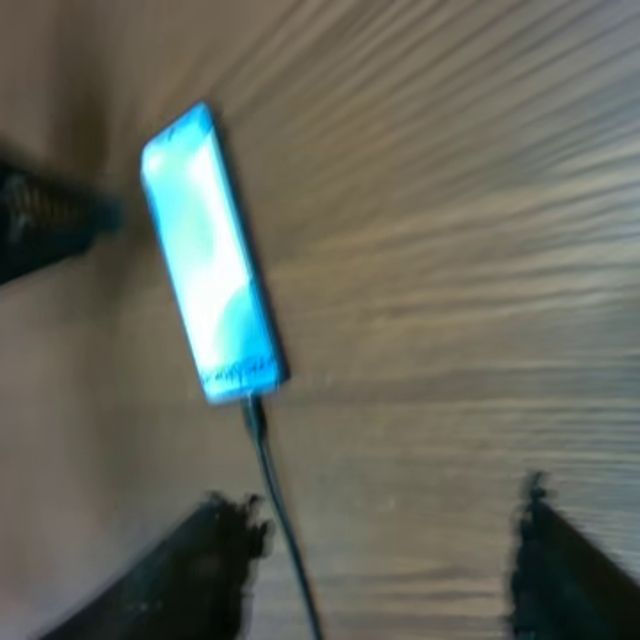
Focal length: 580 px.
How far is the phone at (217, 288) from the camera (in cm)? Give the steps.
Real size ~ 15.9 cm
Endpoints: (171, 124), (247, 394)
Apparent size = sqrt((247 - 171)**2 + (394 - 124)**2) = 280 px
Depth = focal length * real size / apparent size = 580 * 15.9 / 280 = 32.9 cm
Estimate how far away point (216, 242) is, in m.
0.319
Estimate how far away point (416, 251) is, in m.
0.253
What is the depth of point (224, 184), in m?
0.309
